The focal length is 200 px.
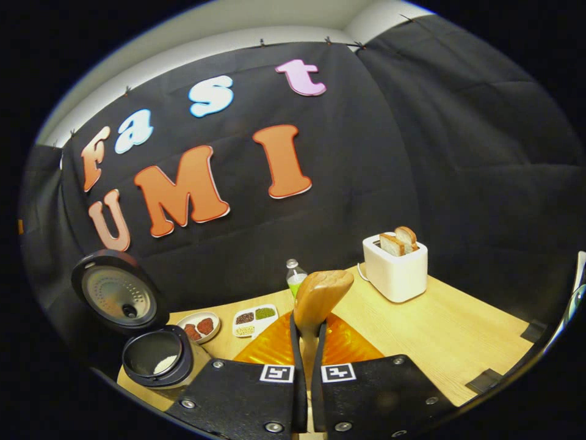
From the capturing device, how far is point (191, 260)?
708mm

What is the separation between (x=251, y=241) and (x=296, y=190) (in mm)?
280

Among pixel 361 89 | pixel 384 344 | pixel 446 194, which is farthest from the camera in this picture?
pixel 361 89

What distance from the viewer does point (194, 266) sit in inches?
28.07

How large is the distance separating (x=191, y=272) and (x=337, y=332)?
783 mm

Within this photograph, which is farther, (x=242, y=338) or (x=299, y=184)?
(x=299, y=184)

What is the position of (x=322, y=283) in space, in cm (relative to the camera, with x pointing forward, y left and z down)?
(10.9, -1.7, 4.2)

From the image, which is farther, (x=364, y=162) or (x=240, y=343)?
(x=364, y=162)

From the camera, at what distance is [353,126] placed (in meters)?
0.715

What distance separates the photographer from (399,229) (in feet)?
1.602

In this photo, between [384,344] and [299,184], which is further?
[299,184]

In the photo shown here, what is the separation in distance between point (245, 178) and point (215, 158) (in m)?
0.150

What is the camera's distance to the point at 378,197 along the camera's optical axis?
2.540ft

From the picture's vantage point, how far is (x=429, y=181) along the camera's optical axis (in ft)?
2.227

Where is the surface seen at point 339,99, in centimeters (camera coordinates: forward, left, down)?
(68.8, -19.5, -60.0)

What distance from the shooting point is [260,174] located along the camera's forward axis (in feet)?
2.288

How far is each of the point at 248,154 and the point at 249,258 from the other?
0.452m

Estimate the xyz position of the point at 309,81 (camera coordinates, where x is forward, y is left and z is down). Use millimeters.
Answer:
(659, -62, -699)

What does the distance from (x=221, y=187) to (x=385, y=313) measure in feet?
2.336

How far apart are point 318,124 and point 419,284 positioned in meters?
0.734

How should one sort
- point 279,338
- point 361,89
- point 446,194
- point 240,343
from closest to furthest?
1. point 279,338
2. point 240,343
3. point 446,194
4. point 361,89

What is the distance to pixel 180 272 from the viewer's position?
2.325 feet

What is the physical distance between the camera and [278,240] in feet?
2.442
